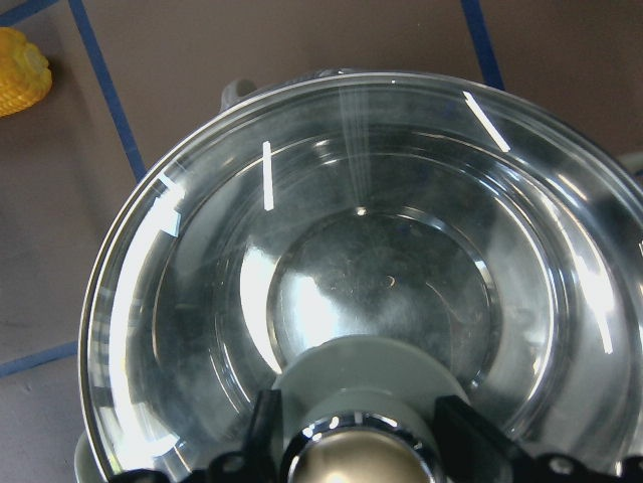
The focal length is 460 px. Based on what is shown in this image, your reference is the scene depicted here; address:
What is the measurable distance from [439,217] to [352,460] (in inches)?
6.48

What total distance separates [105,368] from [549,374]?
21.1cm

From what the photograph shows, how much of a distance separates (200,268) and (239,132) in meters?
0.088

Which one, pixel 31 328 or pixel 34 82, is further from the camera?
pixel 31 328

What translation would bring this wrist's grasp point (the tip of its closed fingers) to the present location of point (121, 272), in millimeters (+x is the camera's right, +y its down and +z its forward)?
(-95, -46, 29)

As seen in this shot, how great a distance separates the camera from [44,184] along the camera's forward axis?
1.115 ft

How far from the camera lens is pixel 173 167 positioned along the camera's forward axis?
0.595 feet

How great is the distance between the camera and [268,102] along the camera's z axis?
0.172 metres

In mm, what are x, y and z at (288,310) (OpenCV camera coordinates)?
(-24, 45, 291)

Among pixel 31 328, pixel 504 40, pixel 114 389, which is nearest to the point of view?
pixel 114 389

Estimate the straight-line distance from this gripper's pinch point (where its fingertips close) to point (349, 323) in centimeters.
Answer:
12.9

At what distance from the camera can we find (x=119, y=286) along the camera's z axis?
190 mm

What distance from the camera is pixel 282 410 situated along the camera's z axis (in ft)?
0.469

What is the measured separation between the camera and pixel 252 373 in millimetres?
276

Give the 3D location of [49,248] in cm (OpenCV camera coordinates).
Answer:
(-20.8, 0.7, 34.7)

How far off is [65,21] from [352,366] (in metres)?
0.317

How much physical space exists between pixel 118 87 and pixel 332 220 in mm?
180

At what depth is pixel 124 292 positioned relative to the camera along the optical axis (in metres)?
0.192

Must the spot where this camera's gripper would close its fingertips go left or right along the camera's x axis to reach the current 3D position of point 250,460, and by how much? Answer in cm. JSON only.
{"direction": "left", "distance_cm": 2.9}

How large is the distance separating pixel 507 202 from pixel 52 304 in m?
0.330

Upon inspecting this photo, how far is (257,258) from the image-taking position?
0.271 m

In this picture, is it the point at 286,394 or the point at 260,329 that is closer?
the point at 286,394

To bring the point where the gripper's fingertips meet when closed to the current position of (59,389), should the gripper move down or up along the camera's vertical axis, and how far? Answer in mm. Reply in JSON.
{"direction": "down", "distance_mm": 59}

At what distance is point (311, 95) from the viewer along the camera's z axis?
0.171m

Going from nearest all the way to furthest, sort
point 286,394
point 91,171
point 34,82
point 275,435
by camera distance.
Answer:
point 275,435 → point 286,394 → point 34,82 → point 91,171

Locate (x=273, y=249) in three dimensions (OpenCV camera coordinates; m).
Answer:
(-0.032, 0.006, 0.274)

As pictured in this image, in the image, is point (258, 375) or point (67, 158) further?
point (67, 158)
